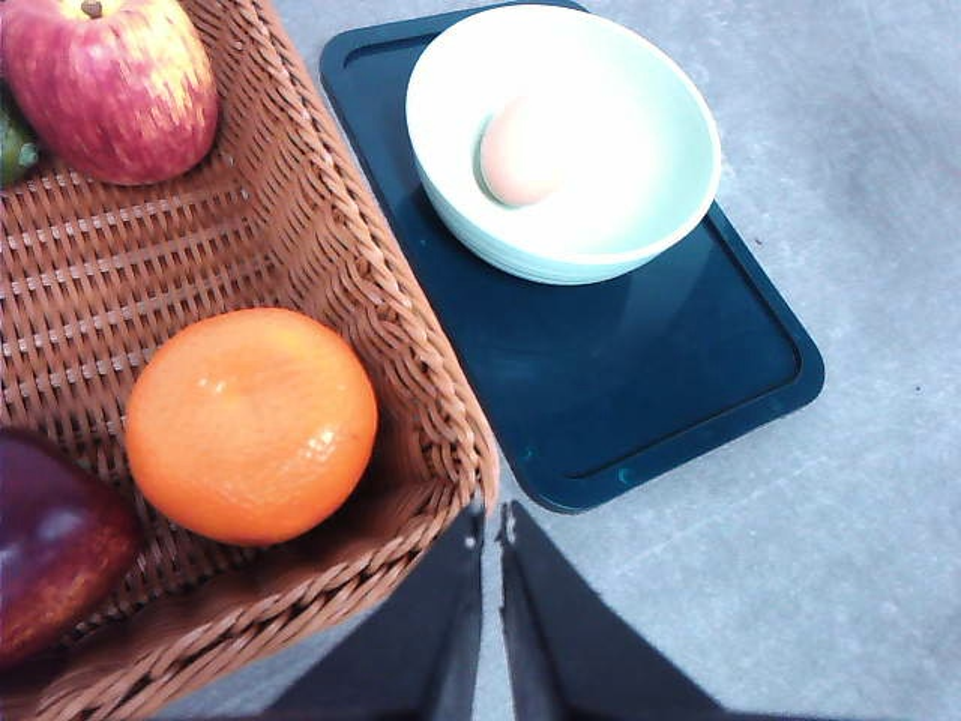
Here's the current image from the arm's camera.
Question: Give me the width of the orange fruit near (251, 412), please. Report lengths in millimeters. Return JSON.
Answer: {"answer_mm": 73}

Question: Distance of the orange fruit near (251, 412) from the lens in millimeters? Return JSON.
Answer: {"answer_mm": 201}

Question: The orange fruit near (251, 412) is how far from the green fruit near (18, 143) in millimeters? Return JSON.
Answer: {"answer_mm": 156}

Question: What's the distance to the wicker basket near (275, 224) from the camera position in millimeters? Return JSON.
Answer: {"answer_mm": 285}

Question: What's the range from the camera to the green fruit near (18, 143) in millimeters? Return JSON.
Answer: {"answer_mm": 257}

